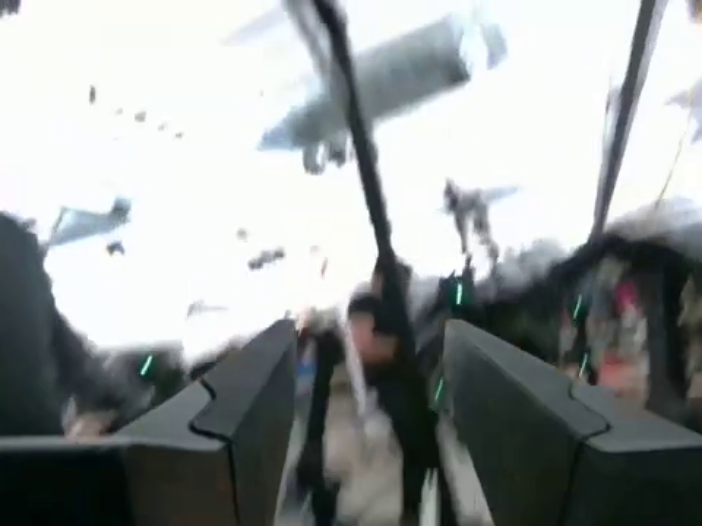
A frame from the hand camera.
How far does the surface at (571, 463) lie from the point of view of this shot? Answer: 2.4 in.
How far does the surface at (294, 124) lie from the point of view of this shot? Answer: 116.8 in.
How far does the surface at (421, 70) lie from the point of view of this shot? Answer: 110.6 in.
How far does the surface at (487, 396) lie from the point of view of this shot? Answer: 3.3 in.
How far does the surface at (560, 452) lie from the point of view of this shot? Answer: 2.5 in.
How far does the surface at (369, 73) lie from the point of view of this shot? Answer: 108.6 in.
